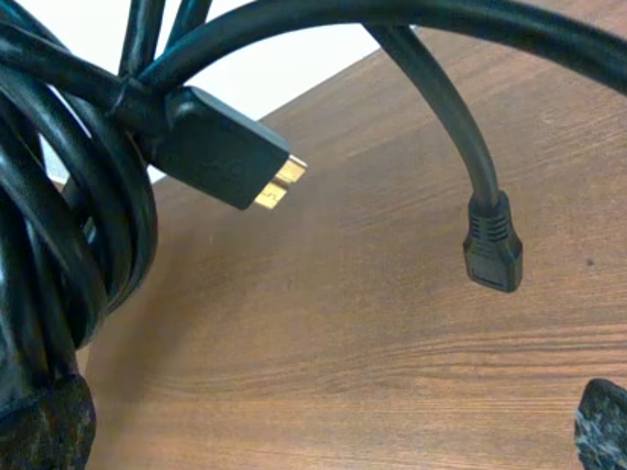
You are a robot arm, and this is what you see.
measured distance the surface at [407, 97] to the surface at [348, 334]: 27.6 cm
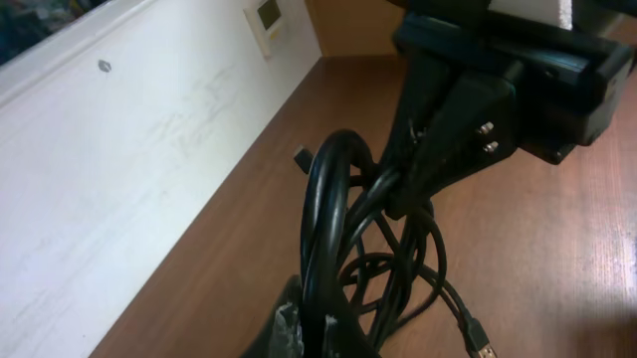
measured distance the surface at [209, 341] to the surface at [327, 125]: 51.0 cm
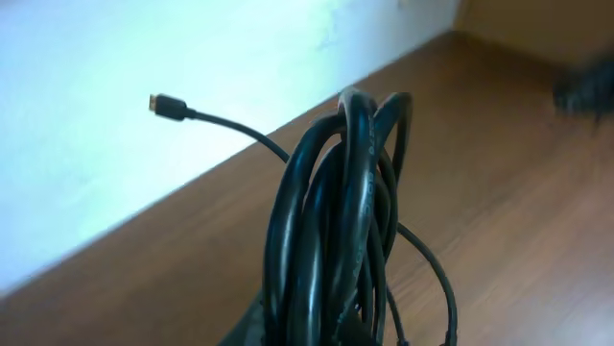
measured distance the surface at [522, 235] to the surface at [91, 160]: 67.2 cm
